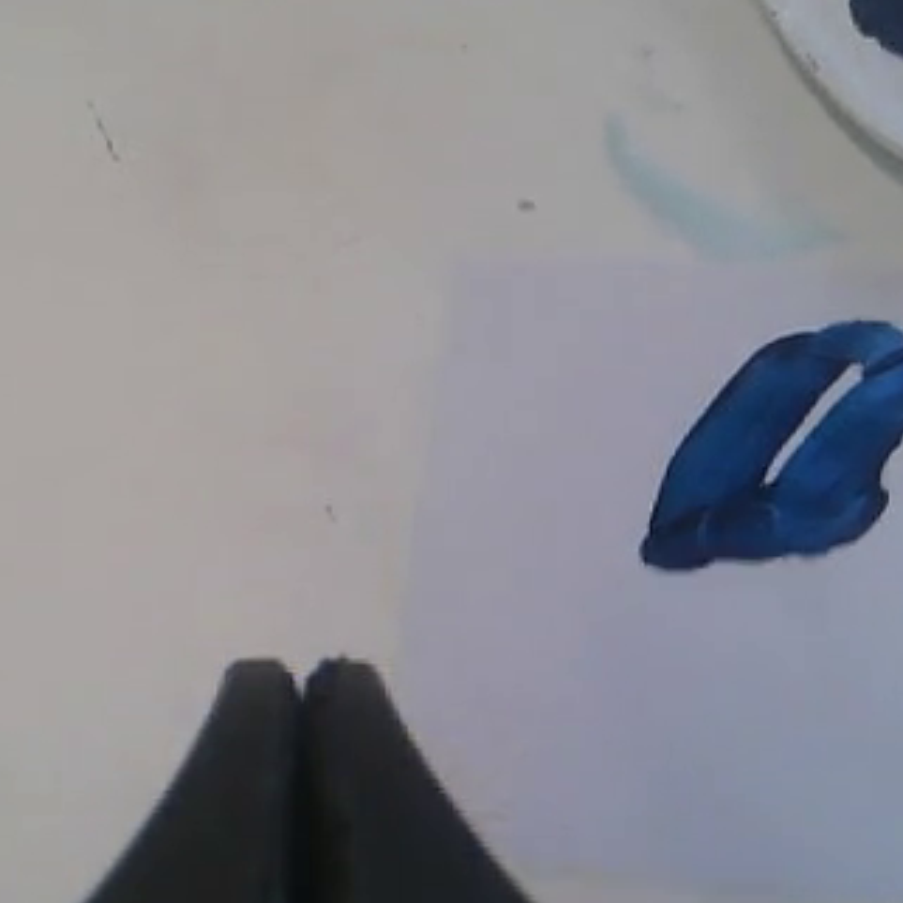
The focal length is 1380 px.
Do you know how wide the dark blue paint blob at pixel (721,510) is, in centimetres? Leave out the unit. 5.9
